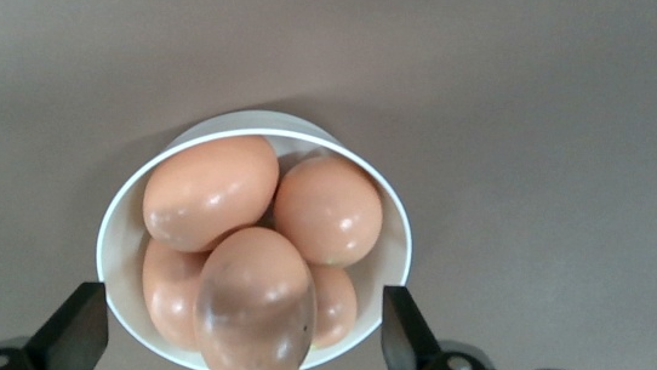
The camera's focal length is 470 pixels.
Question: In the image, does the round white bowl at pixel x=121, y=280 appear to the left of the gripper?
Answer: Yes.

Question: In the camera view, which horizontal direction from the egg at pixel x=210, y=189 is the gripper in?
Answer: Right.

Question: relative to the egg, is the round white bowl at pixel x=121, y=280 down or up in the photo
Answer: Down.

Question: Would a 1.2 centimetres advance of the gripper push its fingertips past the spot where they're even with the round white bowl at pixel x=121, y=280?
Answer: No.

